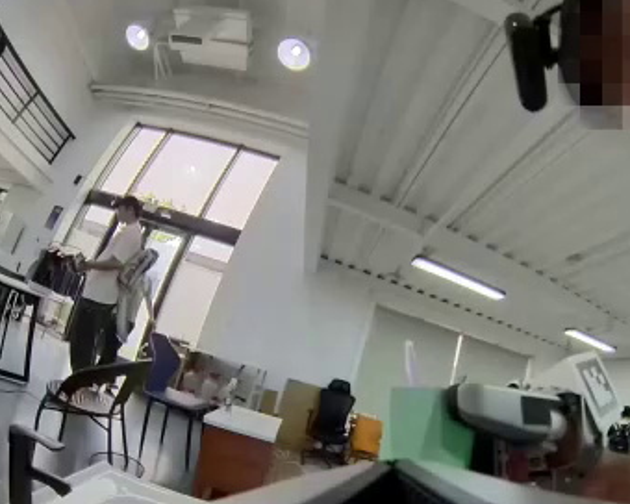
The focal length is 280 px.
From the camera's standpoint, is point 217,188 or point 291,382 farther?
point 217,188

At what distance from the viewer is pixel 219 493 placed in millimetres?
1226

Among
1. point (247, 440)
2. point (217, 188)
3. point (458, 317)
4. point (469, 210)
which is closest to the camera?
point (247, 440)

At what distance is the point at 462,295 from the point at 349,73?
376.2 centimetres

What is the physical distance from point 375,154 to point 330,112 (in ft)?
2.27

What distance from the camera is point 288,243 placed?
4659 millimetres

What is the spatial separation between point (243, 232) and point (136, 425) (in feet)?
10.54

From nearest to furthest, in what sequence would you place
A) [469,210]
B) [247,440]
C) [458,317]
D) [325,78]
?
[247,440]
[325,78]
[469,210]
[458,317]

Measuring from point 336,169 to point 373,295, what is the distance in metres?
2.42

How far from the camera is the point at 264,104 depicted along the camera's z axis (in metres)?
5.12

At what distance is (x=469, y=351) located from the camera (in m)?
4.28

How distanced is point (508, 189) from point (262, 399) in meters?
3.93

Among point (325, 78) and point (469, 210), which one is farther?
point (469, 210)

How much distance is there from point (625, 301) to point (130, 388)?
4908 millimetres

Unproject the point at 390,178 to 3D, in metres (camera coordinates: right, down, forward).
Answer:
(0.650, -0.680, 2.532)

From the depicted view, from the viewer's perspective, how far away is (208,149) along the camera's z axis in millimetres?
5540

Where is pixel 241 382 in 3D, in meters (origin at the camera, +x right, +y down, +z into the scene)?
(-1.109, 1.783, 3.742)

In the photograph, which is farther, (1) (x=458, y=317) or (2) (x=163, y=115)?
(2) (x=163, y=115)

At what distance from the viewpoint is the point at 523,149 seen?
162.6cm

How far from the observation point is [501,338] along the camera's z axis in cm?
434.8

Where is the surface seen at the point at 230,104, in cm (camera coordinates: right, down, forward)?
(-153.6, -262.4, 507.9)

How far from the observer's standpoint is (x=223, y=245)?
15.680 ft

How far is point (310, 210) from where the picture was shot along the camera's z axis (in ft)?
9.74
